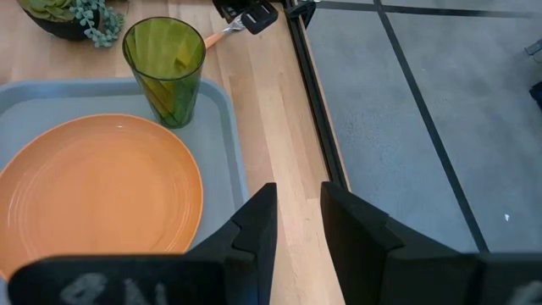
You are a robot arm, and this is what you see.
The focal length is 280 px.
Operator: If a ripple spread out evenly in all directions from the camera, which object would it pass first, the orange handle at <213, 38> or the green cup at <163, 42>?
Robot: the green cup
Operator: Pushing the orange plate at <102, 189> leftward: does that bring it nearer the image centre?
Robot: no
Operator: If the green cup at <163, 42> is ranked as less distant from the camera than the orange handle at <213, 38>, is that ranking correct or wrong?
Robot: correct
